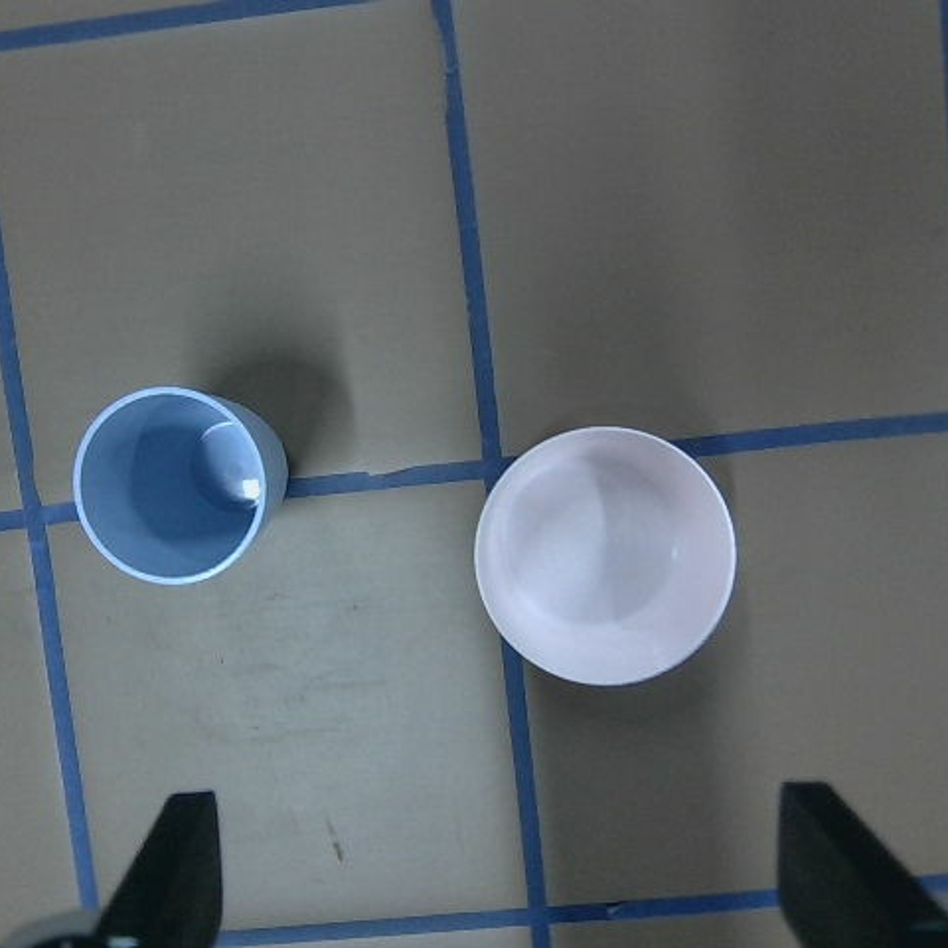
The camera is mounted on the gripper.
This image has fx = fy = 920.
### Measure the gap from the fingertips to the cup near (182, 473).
~33.9 cm

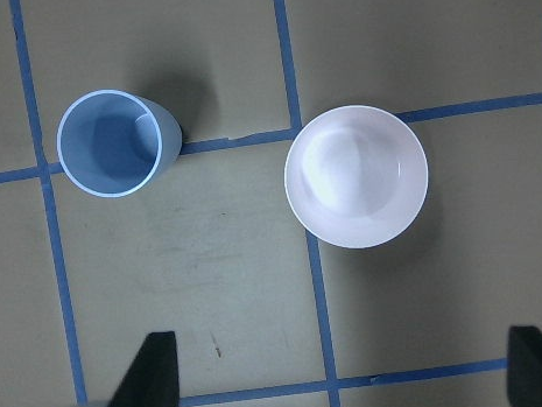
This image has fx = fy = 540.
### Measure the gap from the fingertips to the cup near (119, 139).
~37.6 cm

